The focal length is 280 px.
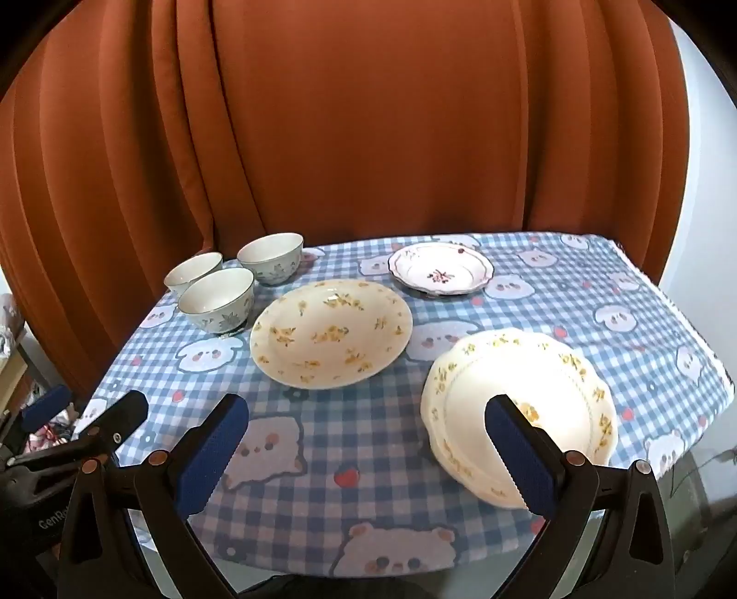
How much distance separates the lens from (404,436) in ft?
0.844

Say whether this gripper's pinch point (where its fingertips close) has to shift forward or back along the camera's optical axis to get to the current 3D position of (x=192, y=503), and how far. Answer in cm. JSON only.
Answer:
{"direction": "back", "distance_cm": 7.5}

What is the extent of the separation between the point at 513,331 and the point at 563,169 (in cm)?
51.3

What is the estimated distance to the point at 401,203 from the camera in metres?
0.574

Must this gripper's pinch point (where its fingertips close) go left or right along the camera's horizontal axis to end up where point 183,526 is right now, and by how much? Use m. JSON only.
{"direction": "left", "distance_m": 0.041}

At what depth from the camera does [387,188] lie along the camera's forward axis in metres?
0.551

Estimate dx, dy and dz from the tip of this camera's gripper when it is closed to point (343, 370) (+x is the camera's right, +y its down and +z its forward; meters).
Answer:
(-0.024, 0.019, 0.159)

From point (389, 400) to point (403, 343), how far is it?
6.3 centimetres

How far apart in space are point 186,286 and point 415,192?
485 mm

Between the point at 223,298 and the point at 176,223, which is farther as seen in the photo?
the point at 176,223

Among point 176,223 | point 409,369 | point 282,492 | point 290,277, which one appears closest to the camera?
point 282,492

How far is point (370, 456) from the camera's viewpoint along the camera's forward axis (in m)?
0.243

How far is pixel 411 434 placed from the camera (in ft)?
0.848

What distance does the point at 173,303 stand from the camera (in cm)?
49.8

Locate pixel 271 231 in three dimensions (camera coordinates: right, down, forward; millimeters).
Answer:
(-212, -190, 594)

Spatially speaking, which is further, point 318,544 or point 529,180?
point 529,180

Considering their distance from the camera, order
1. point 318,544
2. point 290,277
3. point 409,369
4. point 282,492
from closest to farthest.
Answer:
point 318,544, point 282,492, point 409,369, point 290,277

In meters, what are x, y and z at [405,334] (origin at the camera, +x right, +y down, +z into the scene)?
(0.045, 0.021, 0.323)

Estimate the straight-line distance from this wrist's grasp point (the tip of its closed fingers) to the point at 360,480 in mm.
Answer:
146

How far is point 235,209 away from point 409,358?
18.74 inches

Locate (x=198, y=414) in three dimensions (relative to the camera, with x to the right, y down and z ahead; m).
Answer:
(-0.203, 0.119, 0.285)

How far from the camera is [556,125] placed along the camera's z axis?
16.82 inches

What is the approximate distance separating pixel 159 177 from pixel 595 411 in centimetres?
89.2

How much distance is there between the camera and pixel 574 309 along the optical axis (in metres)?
0.381

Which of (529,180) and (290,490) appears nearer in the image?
(290,490)

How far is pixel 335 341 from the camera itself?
1.197 feet

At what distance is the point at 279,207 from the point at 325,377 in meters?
0.430
